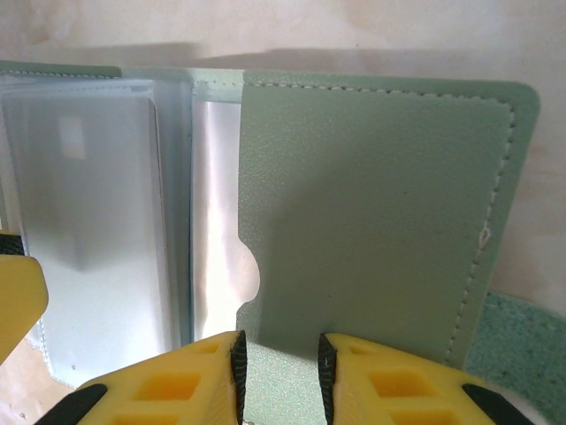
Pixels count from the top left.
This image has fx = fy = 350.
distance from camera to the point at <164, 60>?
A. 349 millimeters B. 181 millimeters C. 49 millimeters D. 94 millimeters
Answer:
D
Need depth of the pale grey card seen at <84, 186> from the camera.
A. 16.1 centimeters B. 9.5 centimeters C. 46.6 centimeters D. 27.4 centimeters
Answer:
B
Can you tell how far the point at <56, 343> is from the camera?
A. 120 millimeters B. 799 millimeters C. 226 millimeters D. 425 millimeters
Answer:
A
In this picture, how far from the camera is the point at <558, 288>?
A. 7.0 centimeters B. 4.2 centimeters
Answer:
A
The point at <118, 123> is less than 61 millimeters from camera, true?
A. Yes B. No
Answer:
B
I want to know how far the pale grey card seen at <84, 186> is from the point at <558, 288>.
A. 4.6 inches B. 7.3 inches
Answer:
A
